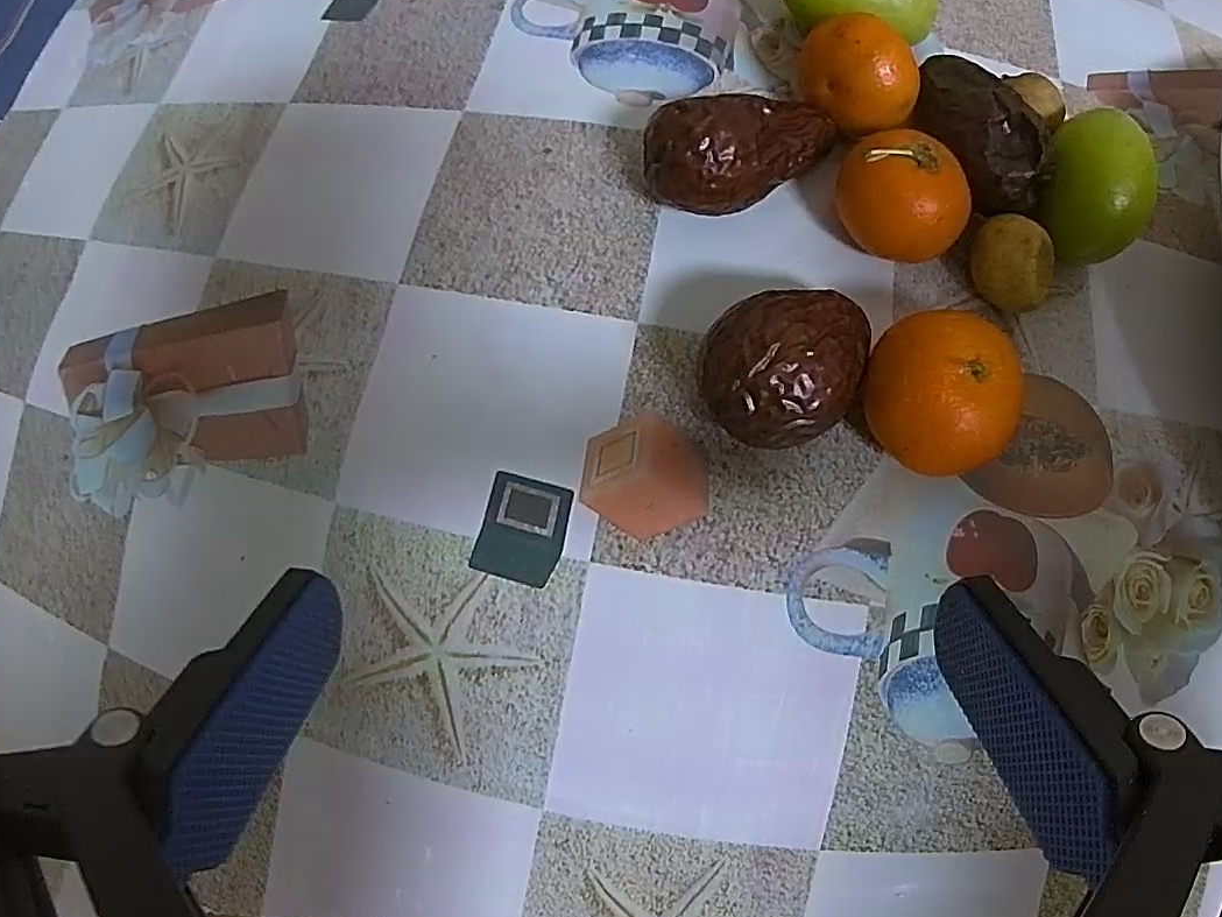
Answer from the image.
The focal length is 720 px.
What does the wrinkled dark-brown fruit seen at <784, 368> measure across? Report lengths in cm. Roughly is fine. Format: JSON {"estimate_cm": 4}
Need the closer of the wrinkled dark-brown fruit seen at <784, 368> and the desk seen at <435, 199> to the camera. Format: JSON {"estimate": "wrinkled dark-brown fruit"}
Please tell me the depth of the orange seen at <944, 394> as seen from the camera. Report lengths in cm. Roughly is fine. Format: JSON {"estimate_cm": 14}
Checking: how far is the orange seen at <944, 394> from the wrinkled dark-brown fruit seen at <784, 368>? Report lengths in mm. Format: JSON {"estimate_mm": 35}
